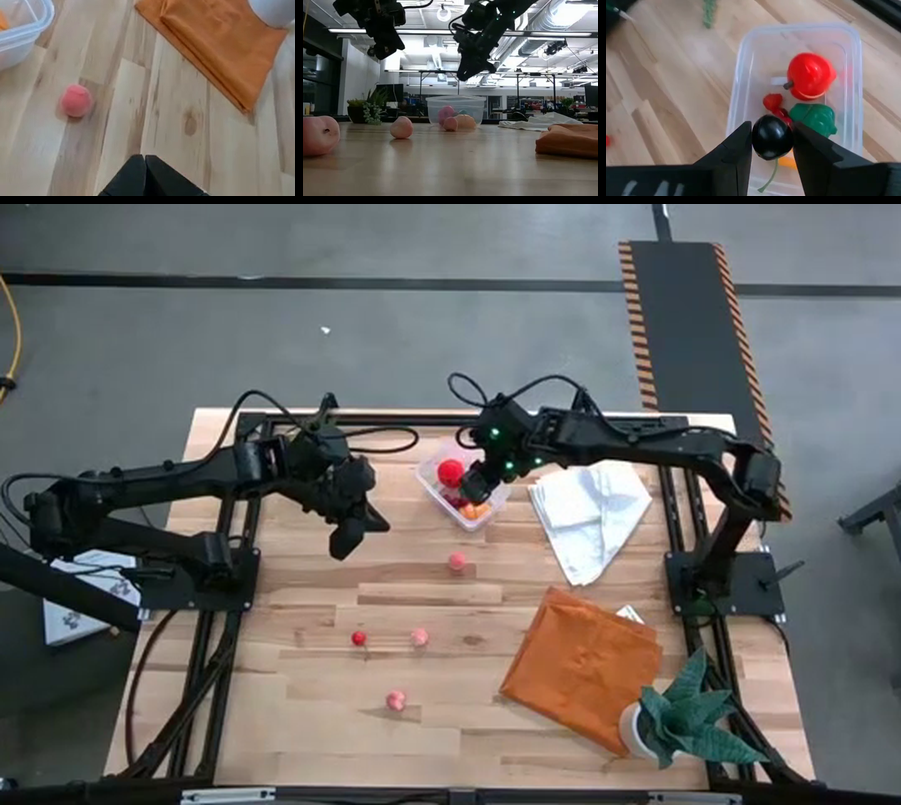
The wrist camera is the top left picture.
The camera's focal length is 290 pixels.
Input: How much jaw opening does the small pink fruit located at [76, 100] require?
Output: 0.031 m
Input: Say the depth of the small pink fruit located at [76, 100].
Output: 0.295 m
